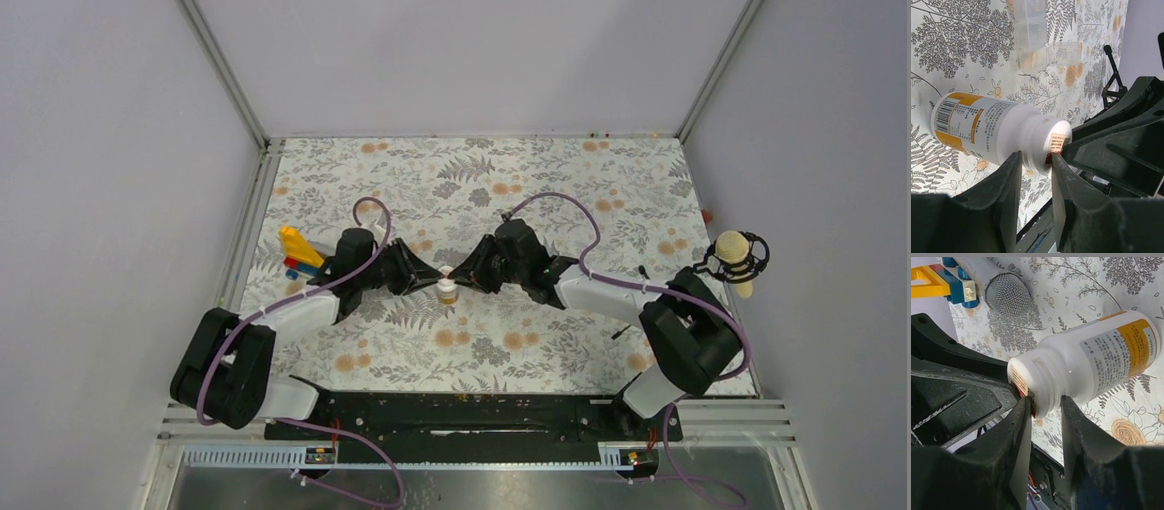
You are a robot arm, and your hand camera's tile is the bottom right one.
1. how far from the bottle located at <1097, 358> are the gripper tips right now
Approximately 1.5 inches
